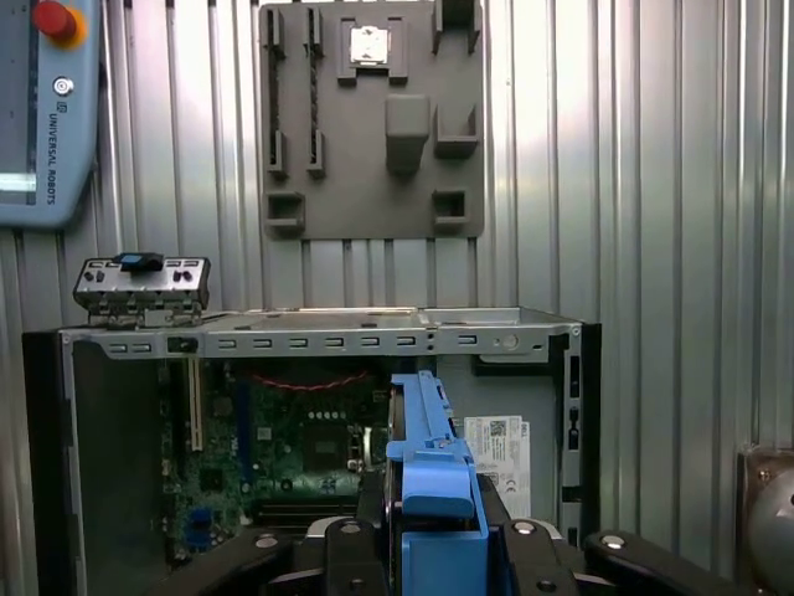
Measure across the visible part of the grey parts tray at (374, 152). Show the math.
Real span ~ 19.6 cm
Edges: (262, 121), (482, 118)
Span in pixels = sqrt((482 - 262)**2 + (121 - 118)**2) = 220 px
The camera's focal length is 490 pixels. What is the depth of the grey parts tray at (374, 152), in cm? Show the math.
Depth = focal length * real span / span in pixels = 490 * 19.6 / 220 = 43.7 cm
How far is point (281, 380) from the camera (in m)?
0.46
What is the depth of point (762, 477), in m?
0.48
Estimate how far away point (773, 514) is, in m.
0.46
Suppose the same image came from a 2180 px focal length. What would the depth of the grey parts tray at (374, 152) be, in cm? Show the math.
Depth = focal length * real span / span in pixels = 2180 * 19.6 / 220 = 194.2 cm
